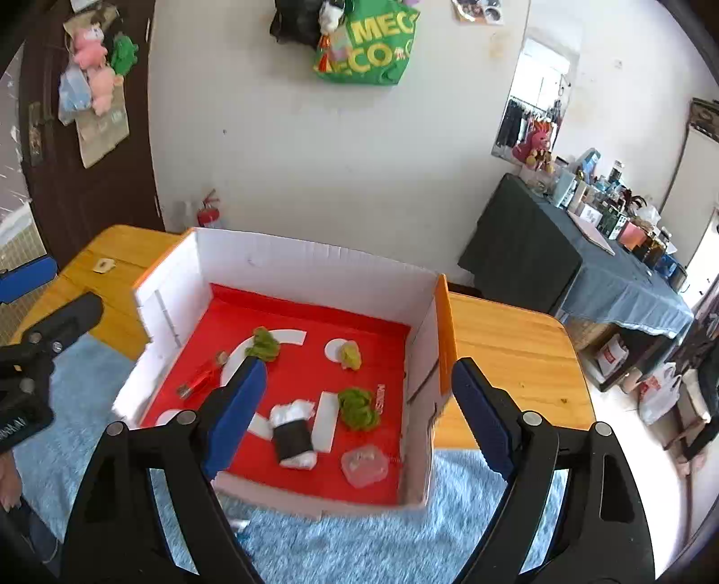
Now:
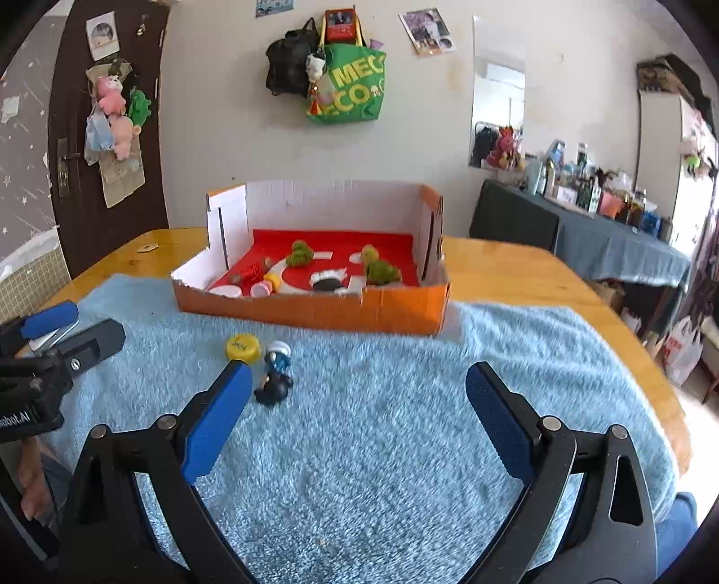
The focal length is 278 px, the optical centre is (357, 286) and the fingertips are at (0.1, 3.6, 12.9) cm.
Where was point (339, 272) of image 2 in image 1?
[307, 409]
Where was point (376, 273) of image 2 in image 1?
[350, 415]
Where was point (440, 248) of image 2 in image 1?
[432, 423]
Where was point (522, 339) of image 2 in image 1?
[489, 507]
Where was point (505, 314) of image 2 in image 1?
[484, 473]
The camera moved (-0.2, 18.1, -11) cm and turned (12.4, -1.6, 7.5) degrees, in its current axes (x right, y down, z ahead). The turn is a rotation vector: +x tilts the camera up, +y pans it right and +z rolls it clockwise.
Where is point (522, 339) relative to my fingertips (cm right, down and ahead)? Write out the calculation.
Same point in image 1: (489, 507)
Lens distortion: too large to triangulate
Estimated depth ≈ 23.8 cm
Right of the camera ≈ 16.4 cm
Down from the camera ≈ 5.3 cm
Offset = (right, down, depth) − fingertips = (16.4, 5.3, 23.8) − (0.1, 3.6, 12.9) = (16.3, 1.7, 10.9) cm
Between the fingers? no
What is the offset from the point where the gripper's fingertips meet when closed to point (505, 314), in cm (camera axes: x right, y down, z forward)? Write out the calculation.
Same point in image 1: (484, 473)
Lens distortion: too large to triangulate
Estimated depth ≈ 27.5 cm
Right of the camera ≈ 16.4 cm
Down from the camera ≈ 3.1 cm
Offset = (right, down, depth) − fingertips = (16.4, 3.1, 27.5) − (0.1, 3.6, 12.9) = (16.3, -0.5, 14.6) cm
Between the fingers? no
